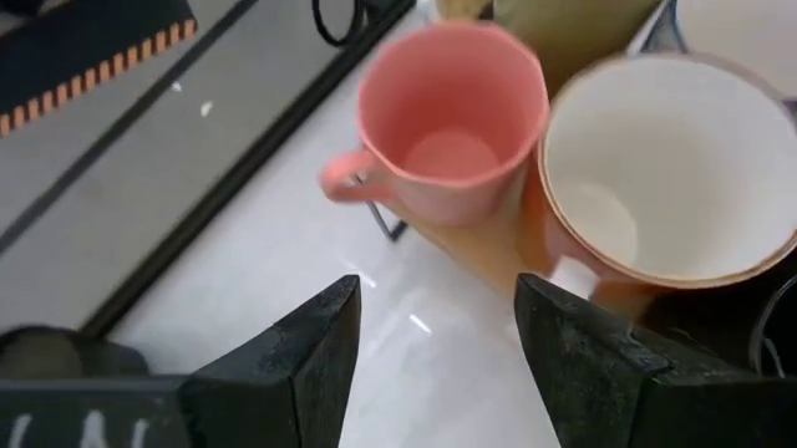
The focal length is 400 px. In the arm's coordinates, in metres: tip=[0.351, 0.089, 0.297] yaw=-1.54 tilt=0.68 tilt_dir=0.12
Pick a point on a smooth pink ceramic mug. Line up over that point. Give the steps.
Smooth pink ceramic mug: pixel (450, 125)
Where the gripper would land: (434, 346)
Gap right in the image ≈ 0.013 m
Gap up in the image ≈ 0.127 m
Image right, in the arm's axes = (cos(yaw), sin(yaw)) = (cos(-1.54), sin(-1.54)) = (0.031, -1.000)
Image up, in the arm's axes = (-sin(yaw), cos(yaw)) = (1.000, 0.031)
Move = gap right × image right + gap up × image up = 0.013 × (0.031, -1.000) + 0.127 × (1.000, 0.031) = (0.127, -0.009) m
Target = tip + move = (0.351, 0.089) + (0.127, -0.009) = (0.478, 0.080) m
Length of the move = √(0.127² + (-0.009)²) = 0.127 m
Already lined up (within 0.02 m)? 0.127 ≥ 0.02, so no
